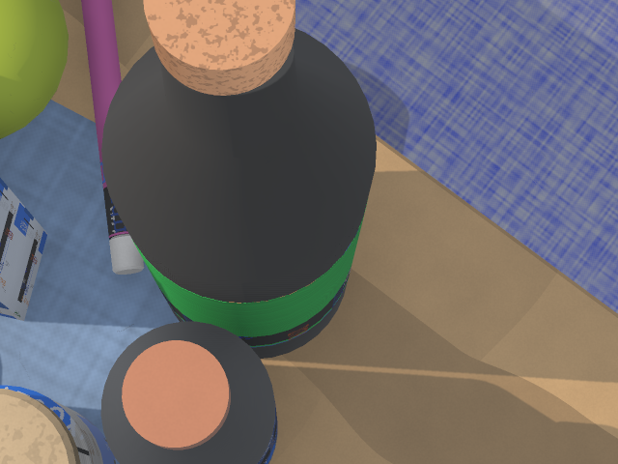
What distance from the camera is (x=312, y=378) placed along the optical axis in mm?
566

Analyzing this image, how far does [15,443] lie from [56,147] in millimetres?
162

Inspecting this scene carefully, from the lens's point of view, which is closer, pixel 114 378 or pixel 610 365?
pixel 114 378

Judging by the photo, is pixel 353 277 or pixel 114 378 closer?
pixel 114 378

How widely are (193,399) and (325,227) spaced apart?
0.063 metres

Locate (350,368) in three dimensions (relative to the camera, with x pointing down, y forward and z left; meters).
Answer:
(0.055, 0.567, -0.016)

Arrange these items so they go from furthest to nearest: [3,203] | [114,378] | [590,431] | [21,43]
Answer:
[590,431], [21,43], [3,203], [114,378]

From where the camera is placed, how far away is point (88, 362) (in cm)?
56.6

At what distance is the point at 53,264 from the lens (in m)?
0.573

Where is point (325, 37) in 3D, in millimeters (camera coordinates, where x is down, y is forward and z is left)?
(-182, 1327, -16)

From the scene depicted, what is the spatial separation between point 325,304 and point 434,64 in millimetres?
851

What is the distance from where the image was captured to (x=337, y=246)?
0.394 m

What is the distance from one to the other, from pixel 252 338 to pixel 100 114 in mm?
129

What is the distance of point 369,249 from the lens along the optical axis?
577 millimetres

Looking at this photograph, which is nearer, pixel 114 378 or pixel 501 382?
pixel 114 378

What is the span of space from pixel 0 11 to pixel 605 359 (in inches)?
10.69

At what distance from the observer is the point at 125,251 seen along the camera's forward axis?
56.2cm

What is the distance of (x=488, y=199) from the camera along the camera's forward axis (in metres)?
1.298

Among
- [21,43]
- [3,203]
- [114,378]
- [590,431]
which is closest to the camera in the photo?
[114,378]

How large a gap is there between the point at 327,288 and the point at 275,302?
3.8 cm

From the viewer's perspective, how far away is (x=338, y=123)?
1.202 ft

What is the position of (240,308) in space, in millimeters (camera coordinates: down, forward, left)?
(23, 431, 21)

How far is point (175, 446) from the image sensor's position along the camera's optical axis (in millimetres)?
394
